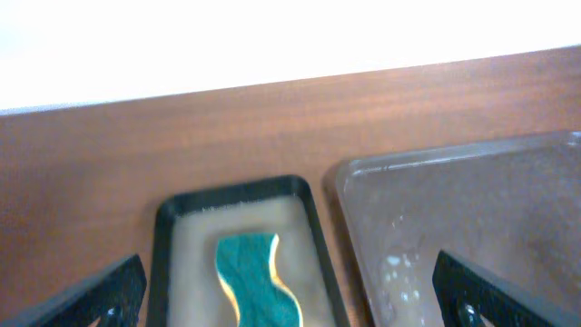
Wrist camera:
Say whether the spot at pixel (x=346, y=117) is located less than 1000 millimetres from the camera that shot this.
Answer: Yes
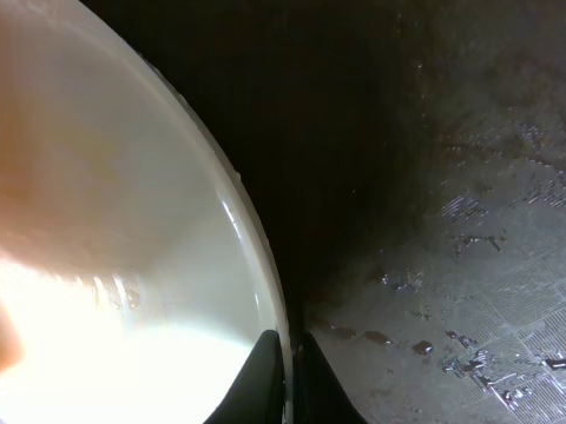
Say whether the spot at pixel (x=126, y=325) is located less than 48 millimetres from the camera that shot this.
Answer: No
